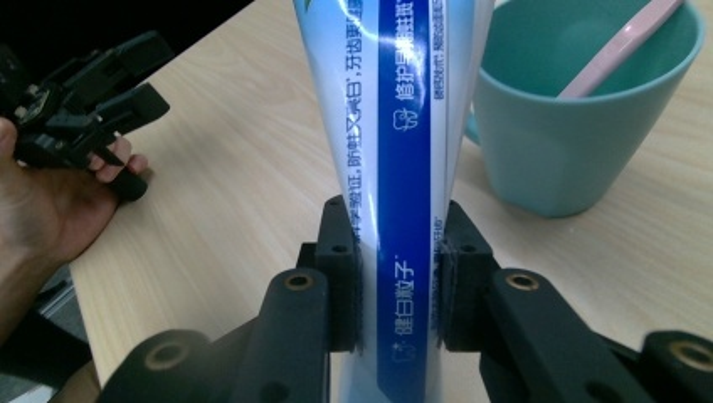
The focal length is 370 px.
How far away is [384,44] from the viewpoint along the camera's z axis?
79 mm

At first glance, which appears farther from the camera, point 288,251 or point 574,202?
point 288,251

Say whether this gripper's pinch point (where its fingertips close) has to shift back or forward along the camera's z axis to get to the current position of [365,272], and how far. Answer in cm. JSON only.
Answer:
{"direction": "back", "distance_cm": 2.7}

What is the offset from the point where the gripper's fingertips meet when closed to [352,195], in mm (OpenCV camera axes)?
(-10, -10, -27)

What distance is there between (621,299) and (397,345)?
6.33 inches

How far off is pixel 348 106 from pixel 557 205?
0.556 ft

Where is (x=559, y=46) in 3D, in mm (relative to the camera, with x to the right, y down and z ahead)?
(111, -85, 197)

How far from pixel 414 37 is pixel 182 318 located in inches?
9.91

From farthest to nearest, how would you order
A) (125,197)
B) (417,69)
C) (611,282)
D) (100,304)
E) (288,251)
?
(125,197) > (100,304) > (288,251) > (611,282) > (417,69)

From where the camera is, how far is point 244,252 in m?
0.272

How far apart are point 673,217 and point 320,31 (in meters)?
0.221

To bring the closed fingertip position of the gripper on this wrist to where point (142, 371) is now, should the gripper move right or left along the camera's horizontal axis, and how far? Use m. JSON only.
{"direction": "left", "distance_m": 0.041}

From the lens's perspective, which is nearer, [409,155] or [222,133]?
[409,155]

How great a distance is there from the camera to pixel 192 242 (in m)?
0.293

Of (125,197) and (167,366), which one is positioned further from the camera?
(125,197)

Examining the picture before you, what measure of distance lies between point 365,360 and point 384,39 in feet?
0.243

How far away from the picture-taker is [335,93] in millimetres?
84

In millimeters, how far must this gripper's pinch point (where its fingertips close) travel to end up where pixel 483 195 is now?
149

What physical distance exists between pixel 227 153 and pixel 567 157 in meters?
0.282

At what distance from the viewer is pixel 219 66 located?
441 mm

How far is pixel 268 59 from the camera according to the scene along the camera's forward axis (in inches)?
16.33

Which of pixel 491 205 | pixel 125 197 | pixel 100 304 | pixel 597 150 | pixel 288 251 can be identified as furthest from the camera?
pixel 125 197

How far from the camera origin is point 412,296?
0.277 feet

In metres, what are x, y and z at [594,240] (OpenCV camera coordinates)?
(0.135, 0.022, 0.204)

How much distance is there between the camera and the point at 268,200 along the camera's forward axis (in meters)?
0.295

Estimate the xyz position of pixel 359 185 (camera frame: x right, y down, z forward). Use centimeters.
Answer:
(0.1, -0.4, 8.3)

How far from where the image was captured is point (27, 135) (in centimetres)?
24.9
